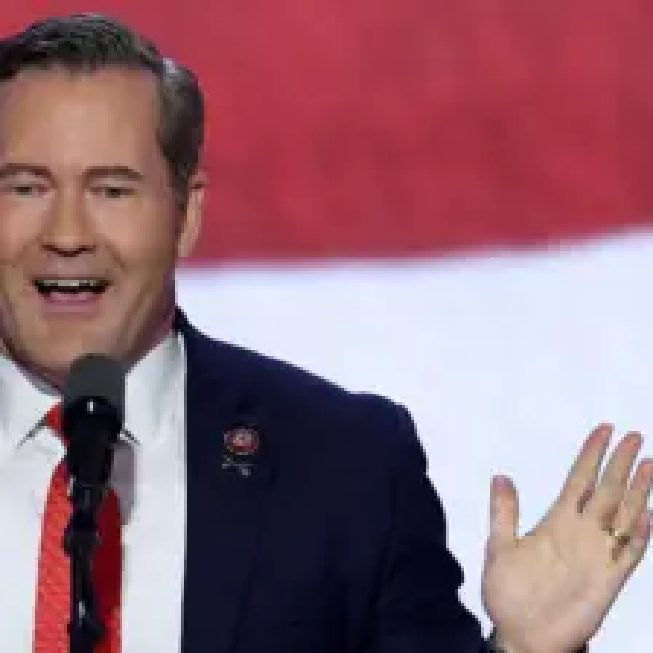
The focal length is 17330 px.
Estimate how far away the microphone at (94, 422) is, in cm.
1170.8
